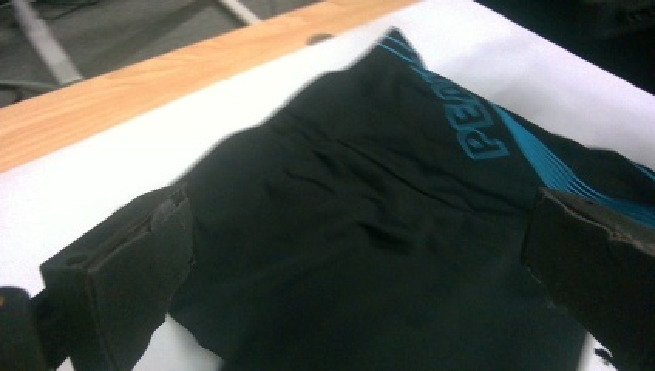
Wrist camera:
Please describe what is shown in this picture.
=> A dark piece of fabric with blue markings lies on a white surface with a wooden edge, between the two dark fingers of a gripper.
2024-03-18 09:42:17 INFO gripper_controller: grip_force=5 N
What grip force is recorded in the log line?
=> The recorded grip force is 5 N.
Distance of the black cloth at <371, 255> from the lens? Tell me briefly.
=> Somewhere near 23.1 centimetres.
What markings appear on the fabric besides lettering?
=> Blue stripes
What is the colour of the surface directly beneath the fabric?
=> The surface directly beneath the fabric is white.
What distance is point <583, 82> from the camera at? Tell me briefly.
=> Its depth is about 40.1 centimetres.
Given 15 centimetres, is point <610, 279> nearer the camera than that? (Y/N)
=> Y
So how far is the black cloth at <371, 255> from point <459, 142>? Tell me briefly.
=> About 14.9 centimetres, straight-line.
